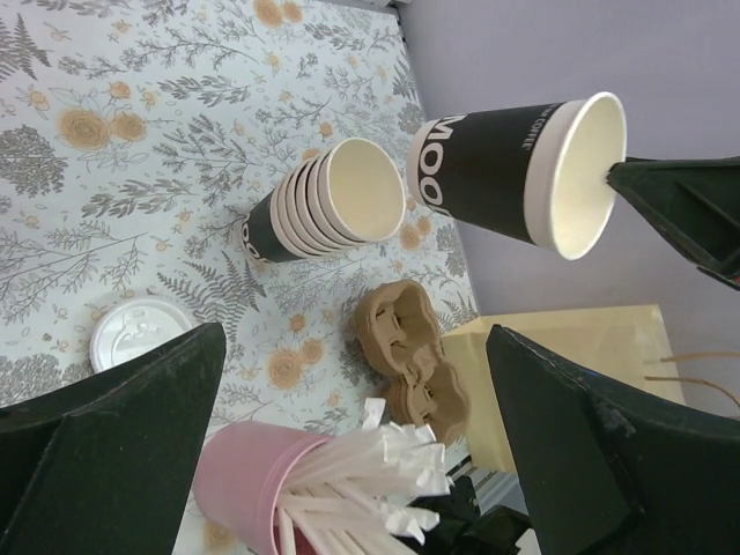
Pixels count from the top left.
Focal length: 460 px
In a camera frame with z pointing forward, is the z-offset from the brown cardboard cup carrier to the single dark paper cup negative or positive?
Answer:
Negative
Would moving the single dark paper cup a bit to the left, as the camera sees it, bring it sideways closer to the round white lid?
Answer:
Yes
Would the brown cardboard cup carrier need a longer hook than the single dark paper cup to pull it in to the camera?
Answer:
Yes
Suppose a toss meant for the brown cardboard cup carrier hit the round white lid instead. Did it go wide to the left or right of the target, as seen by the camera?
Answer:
Left
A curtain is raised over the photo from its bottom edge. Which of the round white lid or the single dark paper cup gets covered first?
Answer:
The round white lid
